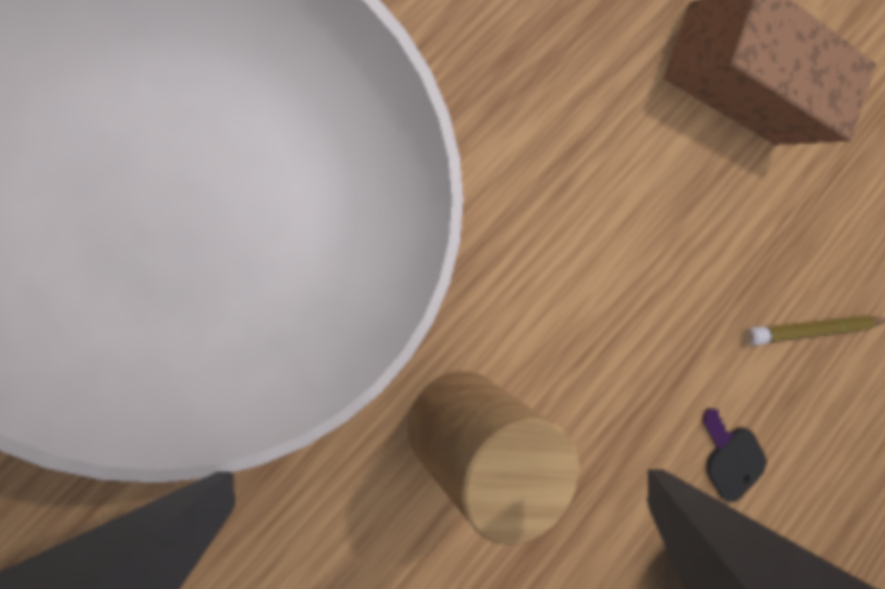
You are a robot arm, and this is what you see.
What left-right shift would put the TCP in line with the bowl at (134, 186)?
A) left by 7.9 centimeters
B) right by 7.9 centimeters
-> A
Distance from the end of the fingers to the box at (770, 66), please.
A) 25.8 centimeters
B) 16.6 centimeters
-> B
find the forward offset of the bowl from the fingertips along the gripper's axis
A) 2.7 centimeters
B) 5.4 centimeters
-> A
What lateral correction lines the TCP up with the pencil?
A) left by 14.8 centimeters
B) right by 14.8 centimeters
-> B
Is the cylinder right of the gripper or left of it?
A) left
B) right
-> B
